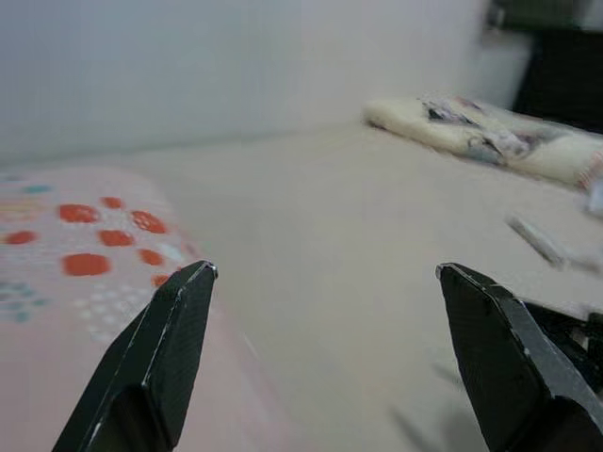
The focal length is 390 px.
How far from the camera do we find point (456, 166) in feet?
3.327

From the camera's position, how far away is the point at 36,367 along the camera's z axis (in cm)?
21.0

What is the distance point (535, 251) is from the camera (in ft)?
2.227

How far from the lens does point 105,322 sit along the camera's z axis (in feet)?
0.810

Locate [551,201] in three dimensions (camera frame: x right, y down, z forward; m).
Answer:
(0.578, -0.058, 0.884)

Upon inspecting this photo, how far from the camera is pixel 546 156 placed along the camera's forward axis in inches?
39.03

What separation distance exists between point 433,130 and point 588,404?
115.9 centimetres

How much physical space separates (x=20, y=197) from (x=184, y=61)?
59.1cm

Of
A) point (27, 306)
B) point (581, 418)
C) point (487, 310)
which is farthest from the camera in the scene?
point (27, 306)

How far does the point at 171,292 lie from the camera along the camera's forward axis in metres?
0.086

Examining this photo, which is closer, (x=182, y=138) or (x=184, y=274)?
(x=184, y=274)

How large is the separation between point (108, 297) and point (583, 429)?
0.273 m

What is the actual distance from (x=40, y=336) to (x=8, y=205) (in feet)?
0.601

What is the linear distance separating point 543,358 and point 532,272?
0.642 m

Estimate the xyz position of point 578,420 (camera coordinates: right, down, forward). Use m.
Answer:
(0.046, 0.032, 0.063)

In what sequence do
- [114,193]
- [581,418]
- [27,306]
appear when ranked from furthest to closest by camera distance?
[114,193], [27,306], [581,418]

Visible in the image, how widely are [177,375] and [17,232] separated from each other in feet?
1.022

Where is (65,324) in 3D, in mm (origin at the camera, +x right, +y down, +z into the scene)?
(-150, 62, 238)

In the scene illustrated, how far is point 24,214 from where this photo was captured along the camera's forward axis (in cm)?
33.5

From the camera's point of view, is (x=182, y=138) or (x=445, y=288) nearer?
(x=445, y=288)

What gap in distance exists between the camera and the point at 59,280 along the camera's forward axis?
0.883ft

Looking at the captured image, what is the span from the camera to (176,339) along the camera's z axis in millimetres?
80

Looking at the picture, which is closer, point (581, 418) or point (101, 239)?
point (581, 418)
